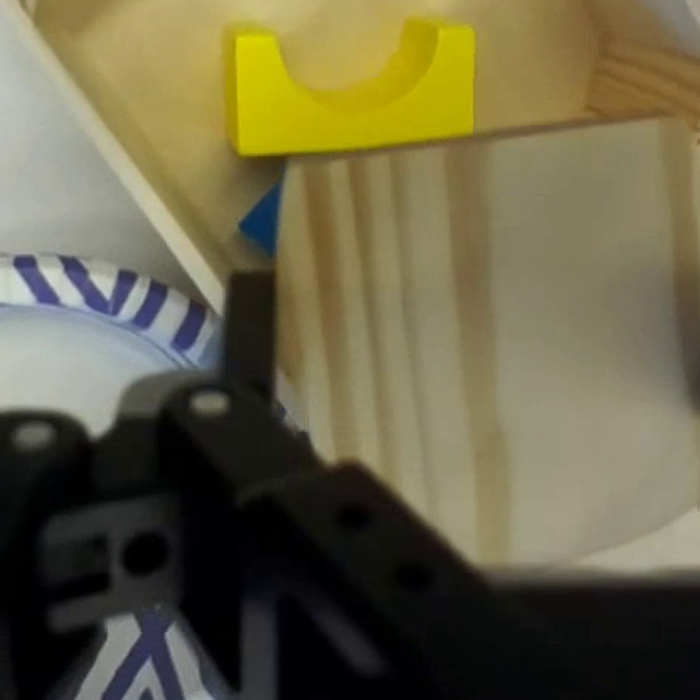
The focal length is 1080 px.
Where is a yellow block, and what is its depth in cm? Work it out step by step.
Pixel: (406, 106)
Edge pixels: (227, 90), (472, 82)
Span in the image = √((472 − 227)² + (90 − 82)²) = 245 px
True span ≈ 6.3 cm
Distance from the camera = focal length × true span ÷ span in the image = 1080 × 6.3 ÷ 245 = 27.8 cm
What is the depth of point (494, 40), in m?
0.295
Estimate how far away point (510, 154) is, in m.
0.156
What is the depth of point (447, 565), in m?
0.089
